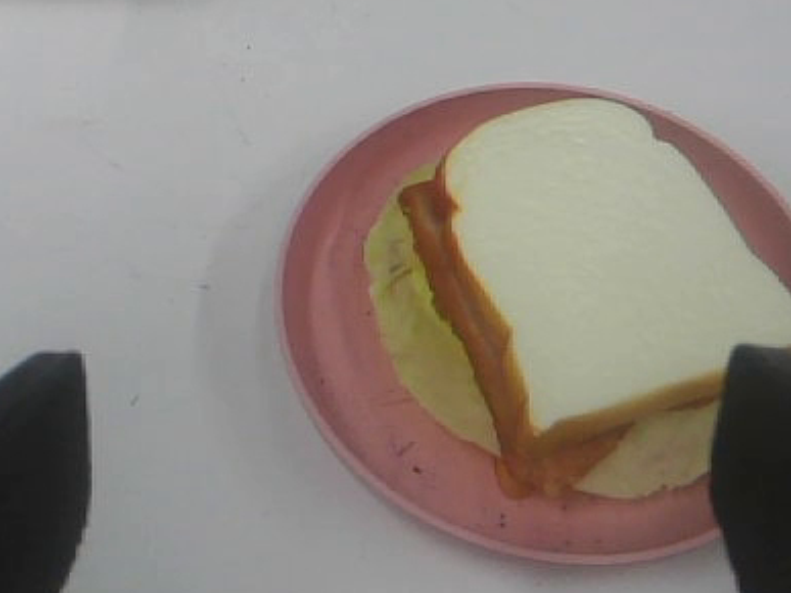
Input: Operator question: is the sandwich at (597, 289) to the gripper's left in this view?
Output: no
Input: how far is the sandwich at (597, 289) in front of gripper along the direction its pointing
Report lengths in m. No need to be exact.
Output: 0.22
